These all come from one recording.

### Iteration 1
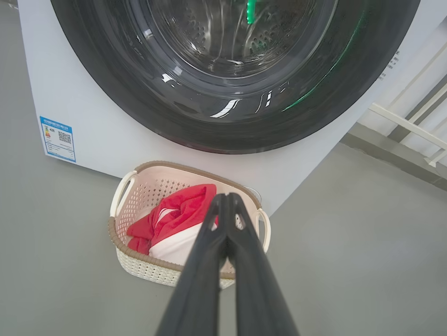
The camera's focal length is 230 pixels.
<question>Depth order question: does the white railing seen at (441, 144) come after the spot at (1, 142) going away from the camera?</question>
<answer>Yep.</answer>
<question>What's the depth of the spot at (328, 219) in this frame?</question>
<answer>88.6 cm.</answer>
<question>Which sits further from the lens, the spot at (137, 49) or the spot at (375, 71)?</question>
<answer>The spot at (137, 49).</answer>

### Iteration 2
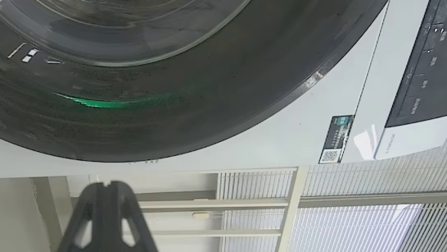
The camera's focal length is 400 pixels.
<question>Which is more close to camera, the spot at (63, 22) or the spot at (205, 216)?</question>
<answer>The spot at (63, 22).</answer>
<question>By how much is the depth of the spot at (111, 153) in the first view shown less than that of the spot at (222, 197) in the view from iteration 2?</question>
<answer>141.6 cm.</answer>
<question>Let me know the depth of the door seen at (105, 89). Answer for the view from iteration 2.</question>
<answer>43.9 cm.</answer>
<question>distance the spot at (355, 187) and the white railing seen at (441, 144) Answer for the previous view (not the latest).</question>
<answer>84.6 cm.</answer>
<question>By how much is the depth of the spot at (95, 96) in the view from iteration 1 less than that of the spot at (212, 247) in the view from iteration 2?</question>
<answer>162.7 cm.</answer>
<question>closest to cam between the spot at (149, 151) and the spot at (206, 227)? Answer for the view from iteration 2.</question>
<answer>The spot at (149, 151).</answer>
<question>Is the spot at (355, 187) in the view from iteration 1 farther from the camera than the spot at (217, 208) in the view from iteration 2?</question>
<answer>Nope.</answer>
